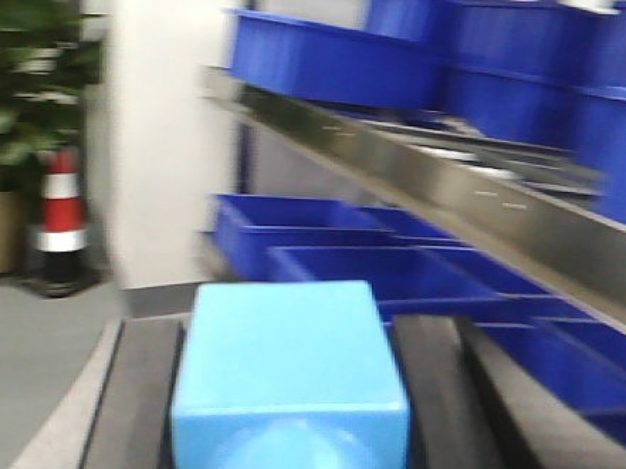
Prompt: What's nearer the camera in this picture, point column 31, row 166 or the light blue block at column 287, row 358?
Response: The nearer one is the light blue block at column 287, row 358.

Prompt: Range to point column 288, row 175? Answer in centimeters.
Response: Its depth is about 235.5 centimeters.

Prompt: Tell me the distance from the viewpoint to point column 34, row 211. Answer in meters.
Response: About 2.494 meters.

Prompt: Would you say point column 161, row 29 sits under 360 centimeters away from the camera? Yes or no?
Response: Yes.

